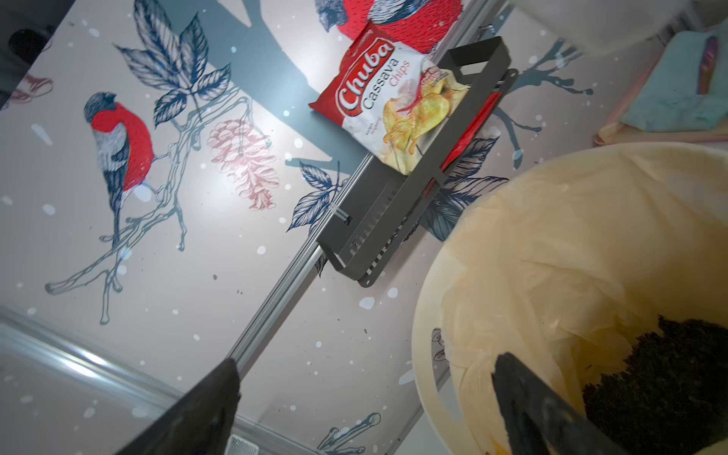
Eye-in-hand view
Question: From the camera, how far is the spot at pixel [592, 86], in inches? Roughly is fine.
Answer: about 23 in

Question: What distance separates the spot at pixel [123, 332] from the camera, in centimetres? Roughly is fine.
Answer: about 48 cm

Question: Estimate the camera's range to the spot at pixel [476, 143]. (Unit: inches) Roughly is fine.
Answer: about 22 in

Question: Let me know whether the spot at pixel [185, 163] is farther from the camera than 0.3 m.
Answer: yep

